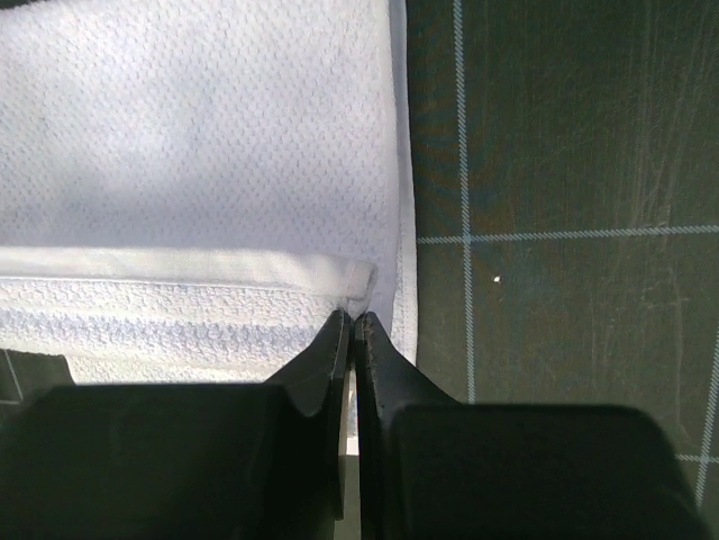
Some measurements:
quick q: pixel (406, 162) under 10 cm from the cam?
nope
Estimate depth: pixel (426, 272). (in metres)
0.210 m
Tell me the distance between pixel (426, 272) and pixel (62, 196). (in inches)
7.6 in
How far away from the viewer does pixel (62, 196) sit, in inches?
9.1 in
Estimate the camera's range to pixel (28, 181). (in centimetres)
22.9 cm
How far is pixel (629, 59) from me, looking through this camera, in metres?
0.165 m
